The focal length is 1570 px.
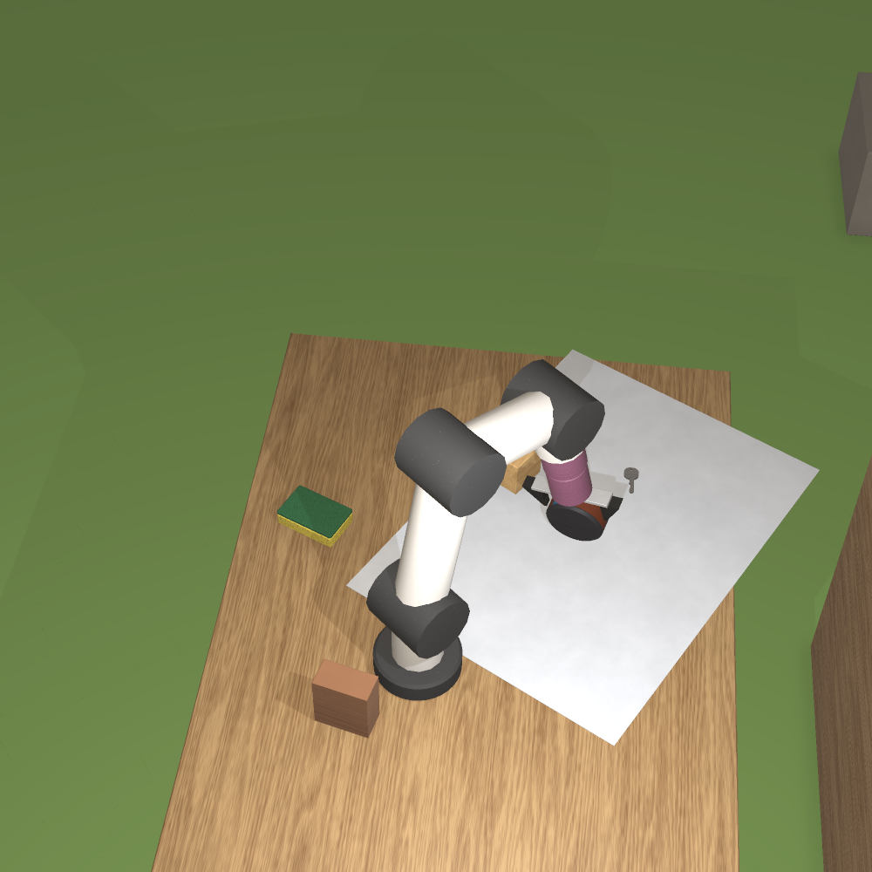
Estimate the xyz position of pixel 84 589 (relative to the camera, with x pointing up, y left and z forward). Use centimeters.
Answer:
(-30.6, 70.4, 313.2)

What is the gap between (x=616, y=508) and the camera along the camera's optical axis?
2.13 m

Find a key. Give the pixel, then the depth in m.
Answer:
[631,477], 2.367 m

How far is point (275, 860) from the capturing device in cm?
193.6

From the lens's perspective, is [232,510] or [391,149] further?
[391,149]

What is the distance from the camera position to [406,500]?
7.668ft

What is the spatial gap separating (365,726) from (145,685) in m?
1.05

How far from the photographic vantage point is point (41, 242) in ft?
12.65

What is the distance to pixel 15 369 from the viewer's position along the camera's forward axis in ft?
11.66

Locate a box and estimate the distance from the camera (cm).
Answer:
(345, 698), 200.4 cm

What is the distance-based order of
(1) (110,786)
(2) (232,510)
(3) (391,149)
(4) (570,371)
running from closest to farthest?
(4) (570,371)
(1) (110,786)
(2) (232,510)
(3) (391,149)

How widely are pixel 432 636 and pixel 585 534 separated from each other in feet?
1.06

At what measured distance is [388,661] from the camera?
2096mm

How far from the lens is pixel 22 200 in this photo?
3.96m

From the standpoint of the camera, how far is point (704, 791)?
2.01 m

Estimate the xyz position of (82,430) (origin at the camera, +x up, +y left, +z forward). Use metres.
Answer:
(0.012, 0.774, 3.427)

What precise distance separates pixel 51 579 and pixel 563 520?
135.3 cm

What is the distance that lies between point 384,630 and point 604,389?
60.6cm

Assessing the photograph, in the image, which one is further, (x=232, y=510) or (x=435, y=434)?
(x=232, y=510)
